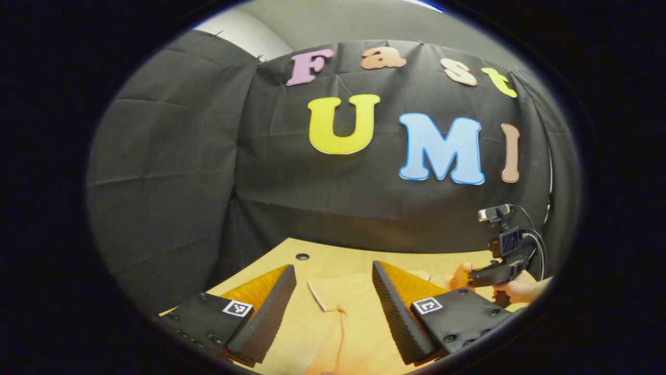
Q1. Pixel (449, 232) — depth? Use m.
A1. 0.597

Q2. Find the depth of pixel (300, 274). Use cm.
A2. 49.7

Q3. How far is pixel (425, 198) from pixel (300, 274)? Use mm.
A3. 589

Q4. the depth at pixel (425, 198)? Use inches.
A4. 24.3

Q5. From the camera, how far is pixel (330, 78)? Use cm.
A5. 70.8

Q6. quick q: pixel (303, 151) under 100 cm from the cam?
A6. yes

